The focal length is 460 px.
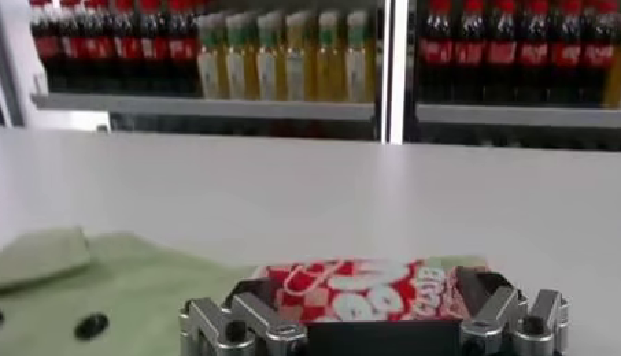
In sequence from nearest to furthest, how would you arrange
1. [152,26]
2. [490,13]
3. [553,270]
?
[553,270], [490,13], [152,26]

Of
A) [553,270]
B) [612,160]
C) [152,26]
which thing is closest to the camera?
[553,270]

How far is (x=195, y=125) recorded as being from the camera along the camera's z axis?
1396mm

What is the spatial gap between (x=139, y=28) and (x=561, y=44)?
3.226ft

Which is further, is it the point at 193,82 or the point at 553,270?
the point at 193,82

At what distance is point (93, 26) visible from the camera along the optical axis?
3.820ft

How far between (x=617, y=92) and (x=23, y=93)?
2.174 m

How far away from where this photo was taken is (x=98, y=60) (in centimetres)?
119.2

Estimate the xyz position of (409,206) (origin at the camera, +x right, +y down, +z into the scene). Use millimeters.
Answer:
(87, 25, 393)

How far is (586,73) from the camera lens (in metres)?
0.953

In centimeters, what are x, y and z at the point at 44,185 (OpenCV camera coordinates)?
(-25.7, 0.8, 47.1)

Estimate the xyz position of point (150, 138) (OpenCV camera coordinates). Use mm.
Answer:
(-199, -49, 594)

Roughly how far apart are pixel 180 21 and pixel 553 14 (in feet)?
2.820

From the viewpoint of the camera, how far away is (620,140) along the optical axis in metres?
1.127

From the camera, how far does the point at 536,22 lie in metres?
0.948

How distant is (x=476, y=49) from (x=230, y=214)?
805 mm

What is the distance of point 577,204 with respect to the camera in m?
0.382

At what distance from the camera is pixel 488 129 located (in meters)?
1.209

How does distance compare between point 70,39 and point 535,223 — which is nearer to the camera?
point 535,223

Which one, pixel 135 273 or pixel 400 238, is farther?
pixel 400 238

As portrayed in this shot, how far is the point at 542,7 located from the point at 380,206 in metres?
0.812

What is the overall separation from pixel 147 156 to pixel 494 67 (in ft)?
2.588

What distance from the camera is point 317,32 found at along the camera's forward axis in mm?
1121
